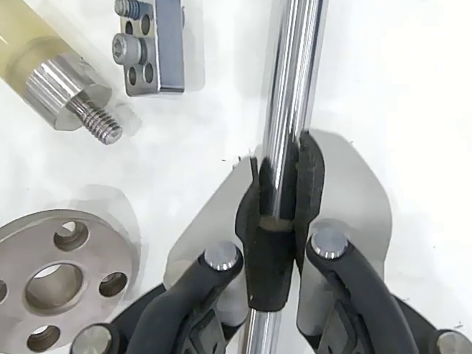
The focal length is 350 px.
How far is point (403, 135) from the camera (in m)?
0.130
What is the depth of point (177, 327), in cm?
6.7
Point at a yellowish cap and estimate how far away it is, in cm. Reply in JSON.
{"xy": [27, 53], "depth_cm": 11.4}
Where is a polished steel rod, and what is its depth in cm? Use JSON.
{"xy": [302, 24], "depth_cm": 10.1}
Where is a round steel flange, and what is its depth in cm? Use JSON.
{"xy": [41, 288], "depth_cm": 12.4}
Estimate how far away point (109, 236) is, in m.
0.132
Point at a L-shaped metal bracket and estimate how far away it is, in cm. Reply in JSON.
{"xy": [150, 24], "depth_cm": 11.1}
